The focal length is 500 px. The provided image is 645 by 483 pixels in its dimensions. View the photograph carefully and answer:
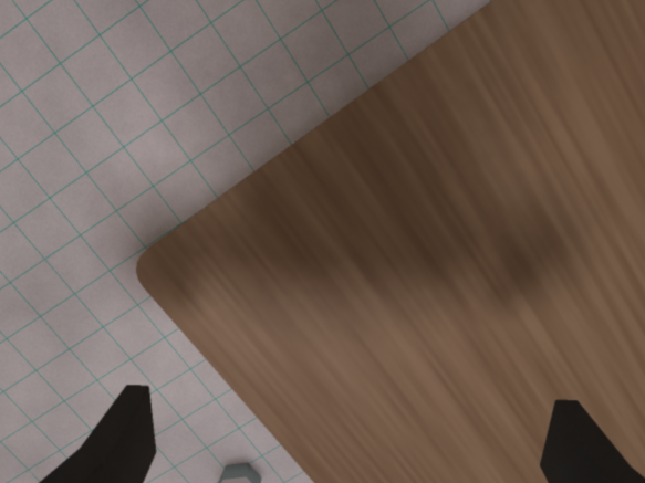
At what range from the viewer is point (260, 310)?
19.1cm

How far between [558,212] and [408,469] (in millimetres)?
121

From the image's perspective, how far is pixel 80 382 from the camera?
19.9 cm

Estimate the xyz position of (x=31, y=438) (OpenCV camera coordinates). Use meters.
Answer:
(-0.117, 0.079, 0.205)

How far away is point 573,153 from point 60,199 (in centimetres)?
18.3

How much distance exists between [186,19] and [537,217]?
0.461 ft

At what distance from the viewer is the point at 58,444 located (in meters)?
0.21

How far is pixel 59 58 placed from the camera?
0.543 ft

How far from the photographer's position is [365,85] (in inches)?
6.75

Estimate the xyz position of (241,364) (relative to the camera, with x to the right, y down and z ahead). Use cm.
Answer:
(-3.1, 4.8, 19.7)

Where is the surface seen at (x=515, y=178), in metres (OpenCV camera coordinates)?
(0.069, -0.023, 0.180)

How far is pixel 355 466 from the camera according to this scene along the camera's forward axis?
0.21 m

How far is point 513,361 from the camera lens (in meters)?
0.20

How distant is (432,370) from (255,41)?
0.14 meters

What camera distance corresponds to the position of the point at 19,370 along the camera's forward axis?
0.20m

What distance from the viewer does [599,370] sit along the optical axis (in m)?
0.20
